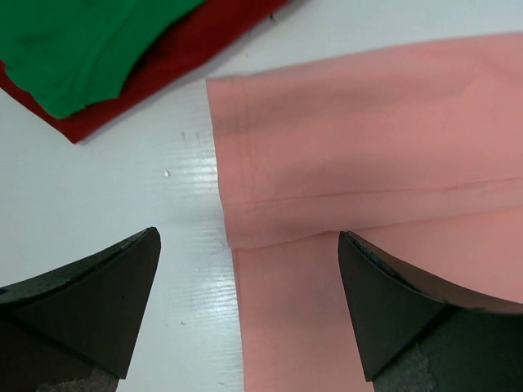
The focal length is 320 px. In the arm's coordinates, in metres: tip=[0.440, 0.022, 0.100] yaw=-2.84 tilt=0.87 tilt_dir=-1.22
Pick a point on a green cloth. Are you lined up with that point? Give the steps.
Green cloth: pixel (69, 52)
Where the gripper would land if lowered straight down: (260, 220)
Offset right in the image ~ -0.109 m
Offset up in the image ~ 0.101 m
Image right, in the arm's axes = (cos(yaw), sin(yaw)) = (cos(-2.84), sin(-2.84)) = (-0.955, -0.297)
Image up, in the arm's axes = (-sin(yaw), cos(yaw)) = (0.297, -0.955)
Move = offset right * image right + offset up * image up = -0.109 * (-0.955, -0.297) + 0.101 * (0.297, -0.955) = (0.134, -0.064) m
New position = tip + move = (0.440, 0.022) + (0.134, -0.064) = (0.574, -0.042) m
Distance to move = sqrt(0.134**2 + (-0.064)**2) = 0.148 m
Lined up (within 0.02 m)? 0.148 >= 0.02, so no
